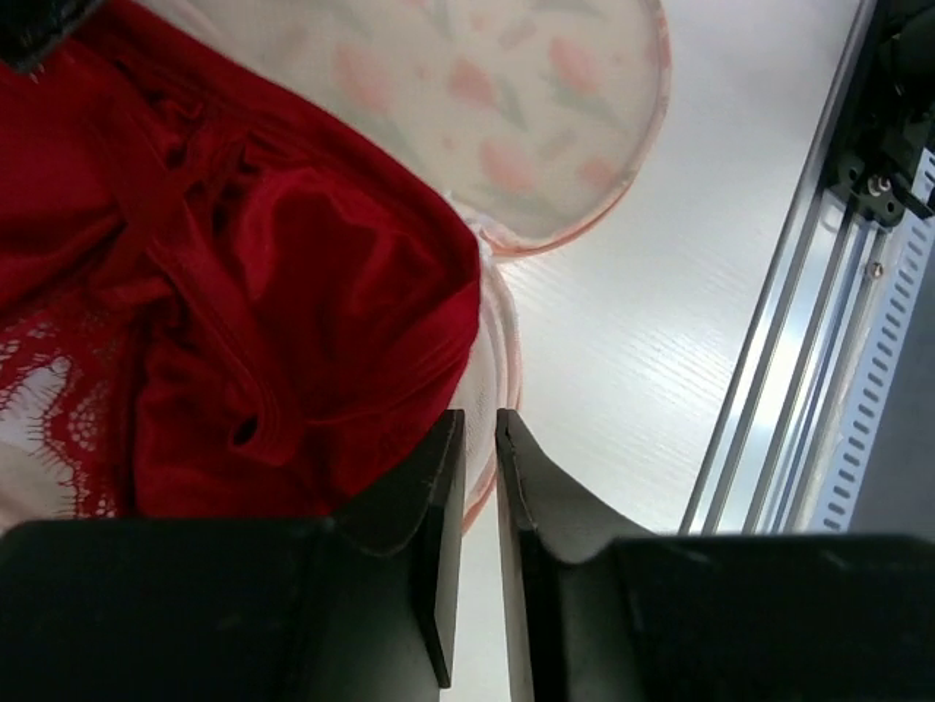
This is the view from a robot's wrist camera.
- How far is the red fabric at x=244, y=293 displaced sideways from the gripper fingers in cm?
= left 7.4
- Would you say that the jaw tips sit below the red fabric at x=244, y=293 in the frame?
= yes
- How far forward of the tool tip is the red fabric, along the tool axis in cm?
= 4.7
